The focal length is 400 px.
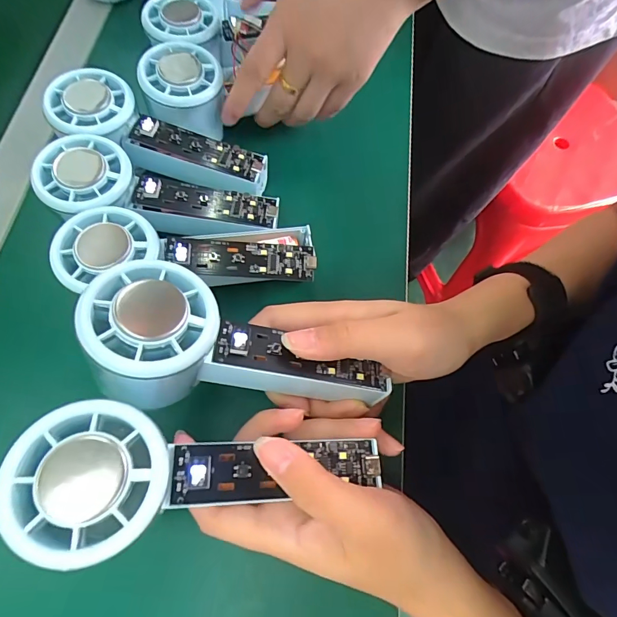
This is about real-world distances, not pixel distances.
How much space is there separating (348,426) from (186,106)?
235 millimetres

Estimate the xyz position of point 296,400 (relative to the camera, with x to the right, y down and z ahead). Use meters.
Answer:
(-0.006, 0.051, 0.222)

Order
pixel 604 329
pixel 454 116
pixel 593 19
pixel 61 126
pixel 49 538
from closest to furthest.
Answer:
1. pixel 49 538
2. pixel 604 329
3. pixel 61 126
4. pixel 593 19
5. pixel 454 116

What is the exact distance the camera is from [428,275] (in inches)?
36.18

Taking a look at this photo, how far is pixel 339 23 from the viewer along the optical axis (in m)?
0.25

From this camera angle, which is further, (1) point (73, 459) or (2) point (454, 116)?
(2) point (454, 116)

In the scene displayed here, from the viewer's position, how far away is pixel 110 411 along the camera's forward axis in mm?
163

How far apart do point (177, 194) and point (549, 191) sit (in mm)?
626

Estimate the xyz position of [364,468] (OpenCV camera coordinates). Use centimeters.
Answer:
(2.7, 7.6, 19.1)

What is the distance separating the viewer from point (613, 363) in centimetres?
21.6

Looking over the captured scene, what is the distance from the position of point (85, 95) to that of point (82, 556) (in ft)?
0.89

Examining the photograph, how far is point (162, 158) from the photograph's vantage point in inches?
11.25

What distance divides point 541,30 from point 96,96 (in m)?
0.40

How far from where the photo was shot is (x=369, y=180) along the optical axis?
438mm

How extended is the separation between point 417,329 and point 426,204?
1.684 feet

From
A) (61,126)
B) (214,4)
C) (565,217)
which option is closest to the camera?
(61,126)

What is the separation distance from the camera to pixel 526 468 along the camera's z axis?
0.25 meters

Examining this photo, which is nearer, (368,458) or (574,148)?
(368,458)

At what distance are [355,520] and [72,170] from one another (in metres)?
0.25

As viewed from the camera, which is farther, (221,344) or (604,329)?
(604,329)

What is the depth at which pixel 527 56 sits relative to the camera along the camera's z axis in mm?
406

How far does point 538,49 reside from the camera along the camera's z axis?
399 millimetres

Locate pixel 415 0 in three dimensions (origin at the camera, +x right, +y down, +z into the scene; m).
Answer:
(0.067, -0.191, 0.248)
